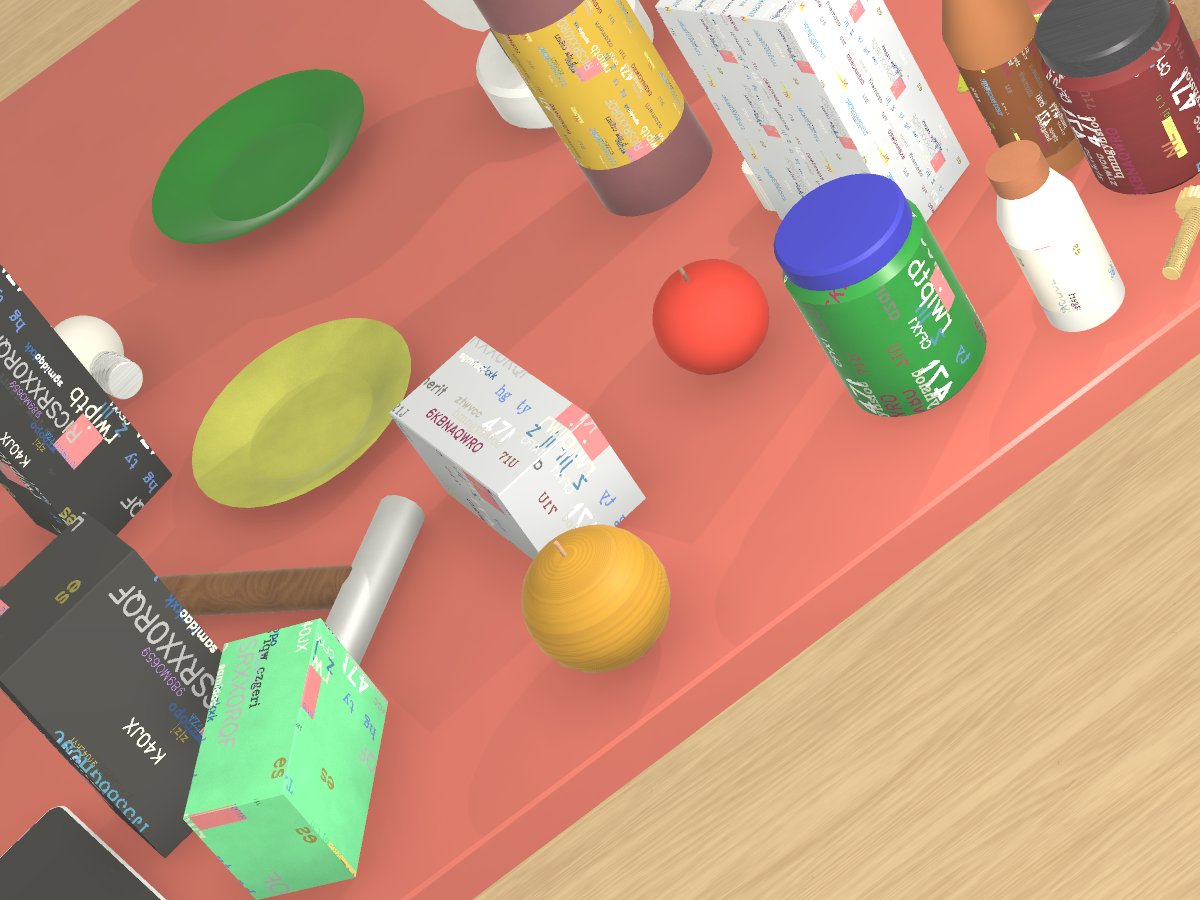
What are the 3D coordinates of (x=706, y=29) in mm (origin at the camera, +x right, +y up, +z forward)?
(58, 229, 1749)

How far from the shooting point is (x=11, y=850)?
1.790 m

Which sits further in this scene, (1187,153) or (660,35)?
(660,35)

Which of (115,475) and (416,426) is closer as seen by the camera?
(416,426)

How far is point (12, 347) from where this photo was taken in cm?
187.9

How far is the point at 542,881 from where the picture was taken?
8.462 feet

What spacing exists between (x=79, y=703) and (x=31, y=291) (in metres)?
0.592

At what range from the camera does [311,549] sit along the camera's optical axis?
1862mm

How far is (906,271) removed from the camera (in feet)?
5.373

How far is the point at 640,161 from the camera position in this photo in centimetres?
190.4

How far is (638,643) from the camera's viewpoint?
1640 millimetres

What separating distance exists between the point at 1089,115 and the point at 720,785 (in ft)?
3.234

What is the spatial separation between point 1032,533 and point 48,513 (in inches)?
36.81

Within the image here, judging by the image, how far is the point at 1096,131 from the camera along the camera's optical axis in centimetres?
170.2

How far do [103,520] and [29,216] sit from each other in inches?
15.50

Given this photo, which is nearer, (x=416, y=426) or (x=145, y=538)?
(x=416, y=426)

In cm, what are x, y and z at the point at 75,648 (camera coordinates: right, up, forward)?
(-27.1, -10.3, 165.9)
